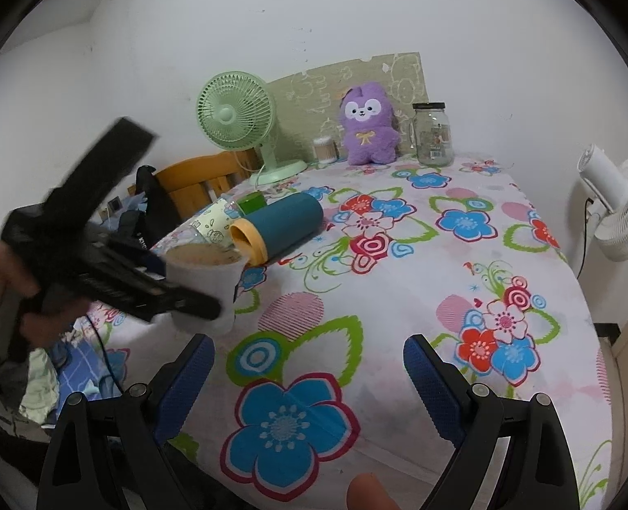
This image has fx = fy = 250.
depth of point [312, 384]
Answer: 154 mm
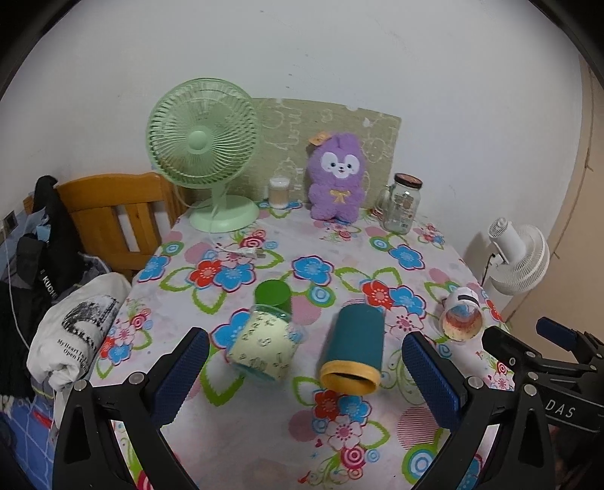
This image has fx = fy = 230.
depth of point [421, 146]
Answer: 544 mm
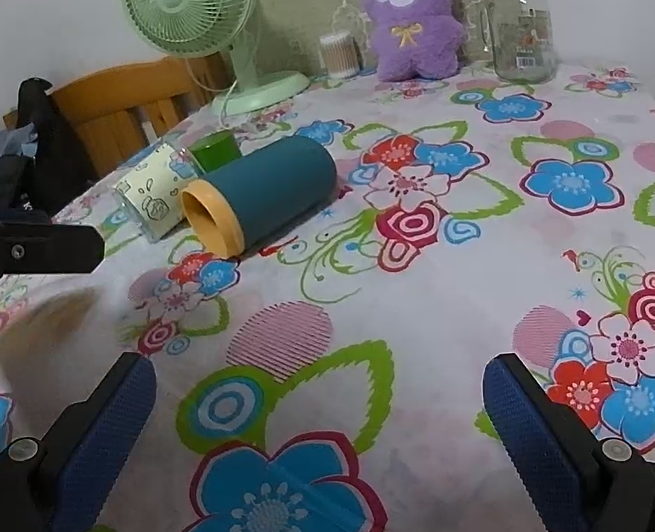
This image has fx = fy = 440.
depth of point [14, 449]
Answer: 65 mm
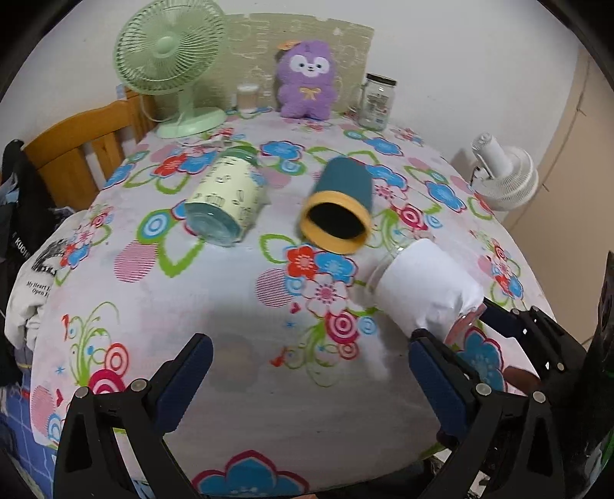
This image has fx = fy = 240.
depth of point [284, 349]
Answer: 170 mm
